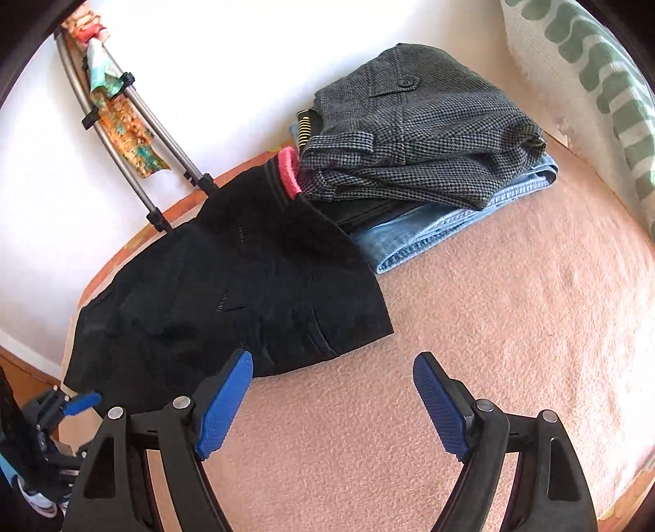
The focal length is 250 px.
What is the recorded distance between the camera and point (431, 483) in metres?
0.106

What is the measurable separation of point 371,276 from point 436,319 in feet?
0.177

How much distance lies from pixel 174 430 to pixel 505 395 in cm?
17.0

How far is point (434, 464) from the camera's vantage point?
0.368 ft

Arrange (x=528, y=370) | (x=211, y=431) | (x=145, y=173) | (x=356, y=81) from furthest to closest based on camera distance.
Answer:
(x=145, y=173) > (x=356, y=81) > (x=528, y=370) > (x=211, y=431)

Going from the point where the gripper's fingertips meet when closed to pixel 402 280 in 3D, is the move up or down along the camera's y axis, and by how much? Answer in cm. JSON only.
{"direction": "up", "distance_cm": 3.9}

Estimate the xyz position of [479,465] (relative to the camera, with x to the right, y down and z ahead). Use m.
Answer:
(0.038, 0.047, 0.044)

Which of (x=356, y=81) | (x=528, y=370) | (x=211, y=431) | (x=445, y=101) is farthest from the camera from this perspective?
(x=356, y=81)

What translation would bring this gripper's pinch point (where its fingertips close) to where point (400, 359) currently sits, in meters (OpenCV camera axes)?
(0.044, 0.013, 0.025)

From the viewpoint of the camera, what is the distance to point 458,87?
0.166 m

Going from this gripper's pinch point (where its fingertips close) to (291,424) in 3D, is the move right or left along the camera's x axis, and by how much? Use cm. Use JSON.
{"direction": "left", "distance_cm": 2.7}

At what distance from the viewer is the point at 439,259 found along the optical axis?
183 millimetres

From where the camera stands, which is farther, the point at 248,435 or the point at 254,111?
the point at 254,111

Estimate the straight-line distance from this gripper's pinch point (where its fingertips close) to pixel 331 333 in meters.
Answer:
0.029

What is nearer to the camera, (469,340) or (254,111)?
(469,340)

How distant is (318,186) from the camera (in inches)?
7.26

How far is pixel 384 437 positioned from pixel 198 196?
446 millimetres

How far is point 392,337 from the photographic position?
6.46 inches

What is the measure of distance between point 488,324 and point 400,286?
0.232 ft

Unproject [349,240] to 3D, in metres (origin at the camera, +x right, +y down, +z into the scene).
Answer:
(0.013, -0.029, 0.171)

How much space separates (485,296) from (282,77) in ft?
1.300

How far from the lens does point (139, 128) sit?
0.247 m

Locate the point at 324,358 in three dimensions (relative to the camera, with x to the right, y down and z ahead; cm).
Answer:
(-0.4, 4.9, 16.2)

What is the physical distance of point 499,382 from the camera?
0.408 ft

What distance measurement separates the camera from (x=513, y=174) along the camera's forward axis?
0.144 m

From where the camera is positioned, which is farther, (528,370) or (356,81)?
(356,81)

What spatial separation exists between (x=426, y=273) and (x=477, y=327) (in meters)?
0.056
